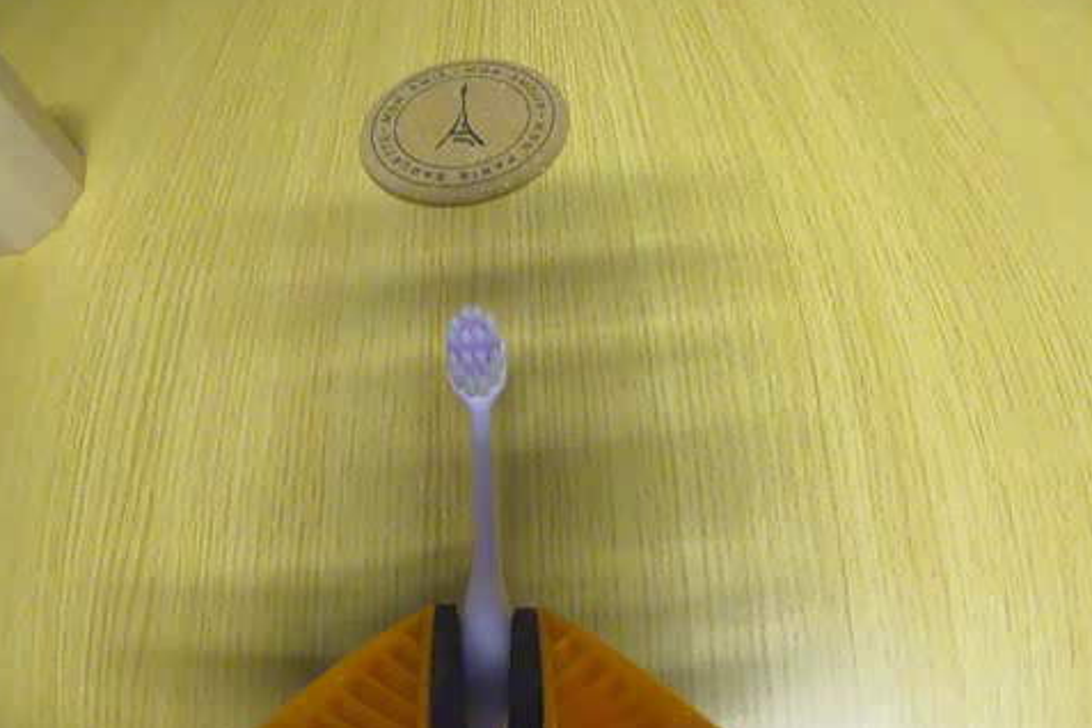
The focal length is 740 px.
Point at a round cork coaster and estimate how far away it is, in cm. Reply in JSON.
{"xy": [468, 120], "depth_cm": 31.0}
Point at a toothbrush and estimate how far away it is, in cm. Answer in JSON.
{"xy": [468, 344], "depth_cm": 21.4}
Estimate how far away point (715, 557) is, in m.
0.20
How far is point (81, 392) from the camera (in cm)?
27.4
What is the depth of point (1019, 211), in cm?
24.0
